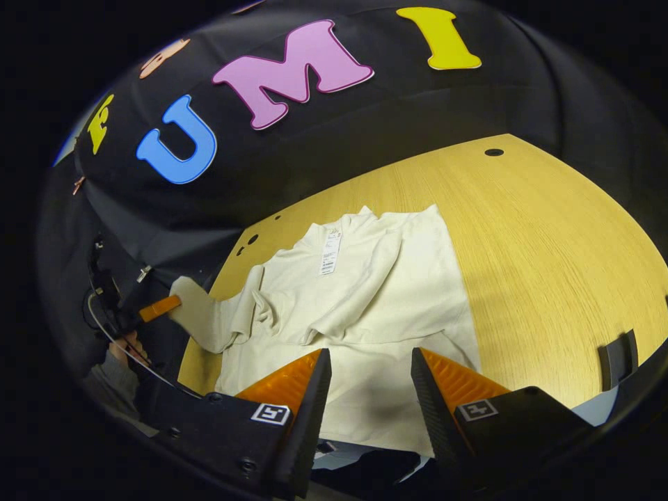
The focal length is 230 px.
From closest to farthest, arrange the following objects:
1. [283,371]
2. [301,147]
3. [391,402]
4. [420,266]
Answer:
[283,371] < [391,402] < [420,266] < [301,147]

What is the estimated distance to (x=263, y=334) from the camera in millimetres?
390

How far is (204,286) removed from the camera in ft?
3.212

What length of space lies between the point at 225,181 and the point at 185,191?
0.652 feet

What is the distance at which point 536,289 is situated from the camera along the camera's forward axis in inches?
7.36

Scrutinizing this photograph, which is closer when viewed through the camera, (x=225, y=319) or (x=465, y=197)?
(x=465, y=197)

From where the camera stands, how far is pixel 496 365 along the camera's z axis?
0.161 m

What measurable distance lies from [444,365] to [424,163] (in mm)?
620

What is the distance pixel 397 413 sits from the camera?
17.4 cm

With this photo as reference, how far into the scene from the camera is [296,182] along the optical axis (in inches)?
28.55

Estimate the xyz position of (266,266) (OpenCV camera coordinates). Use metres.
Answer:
(-0.186, 0.047, 0.590)

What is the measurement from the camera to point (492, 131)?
1.628ft

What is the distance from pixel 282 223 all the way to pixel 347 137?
385mm

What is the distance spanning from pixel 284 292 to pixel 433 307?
0.303 metres

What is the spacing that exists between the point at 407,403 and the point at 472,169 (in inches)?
21.95

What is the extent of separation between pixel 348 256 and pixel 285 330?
0.640ft

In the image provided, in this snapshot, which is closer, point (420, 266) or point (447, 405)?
point (447, 405)

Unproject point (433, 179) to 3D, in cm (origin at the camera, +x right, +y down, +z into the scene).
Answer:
(24.1, -20.1, 48.6)

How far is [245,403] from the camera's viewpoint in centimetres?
7.0

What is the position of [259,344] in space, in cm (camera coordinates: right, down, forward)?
(-14.6, 19.9, 37.3)

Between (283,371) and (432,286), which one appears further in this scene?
(432,286)

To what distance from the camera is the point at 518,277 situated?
0.705 ft

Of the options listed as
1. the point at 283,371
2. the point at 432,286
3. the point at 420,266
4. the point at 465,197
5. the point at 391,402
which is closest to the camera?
the point at 283,371
